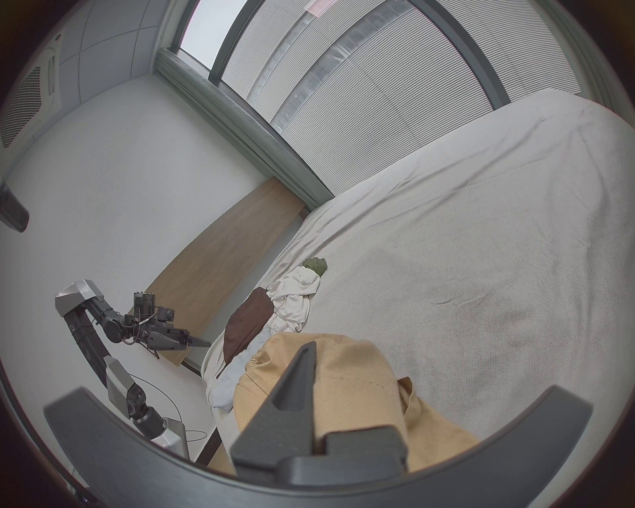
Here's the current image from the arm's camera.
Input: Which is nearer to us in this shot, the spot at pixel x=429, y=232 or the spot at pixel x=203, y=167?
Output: the spot at pixel x=429, y=232
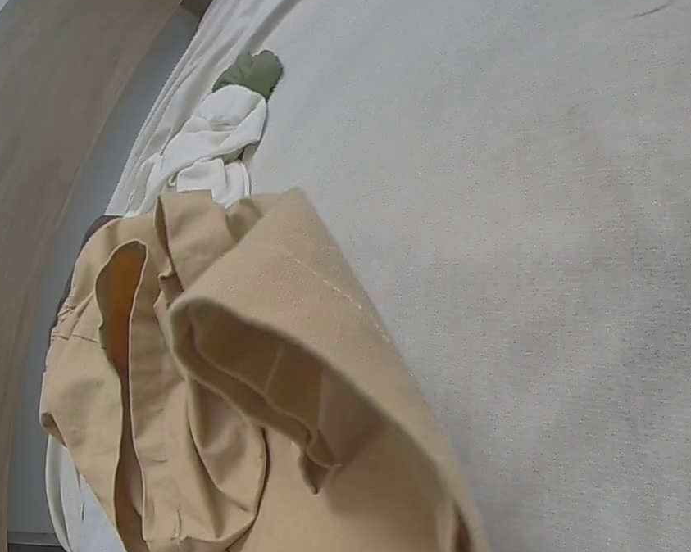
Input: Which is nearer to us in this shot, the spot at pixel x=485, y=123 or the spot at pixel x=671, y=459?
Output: the spot at pixel x=671, y=459
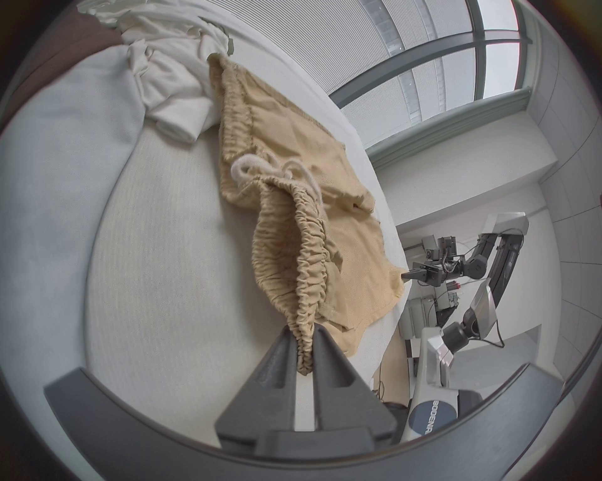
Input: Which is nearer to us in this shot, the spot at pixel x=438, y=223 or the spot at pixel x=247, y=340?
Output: the spot at pixel x=247, y=340
